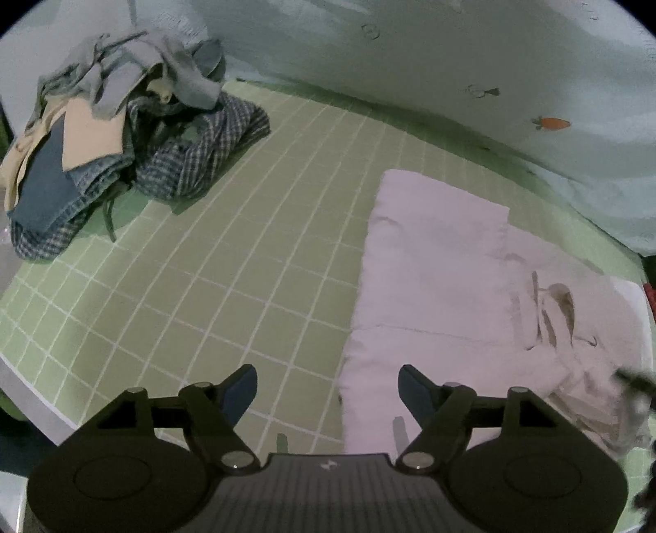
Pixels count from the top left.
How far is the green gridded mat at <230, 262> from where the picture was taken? 28.6 cm
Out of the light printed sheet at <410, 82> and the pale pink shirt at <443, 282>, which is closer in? the pale pink shirt
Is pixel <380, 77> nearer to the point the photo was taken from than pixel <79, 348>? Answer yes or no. no
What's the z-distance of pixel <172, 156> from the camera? 28.3 cm
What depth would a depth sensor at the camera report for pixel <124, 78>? 22.8 cm
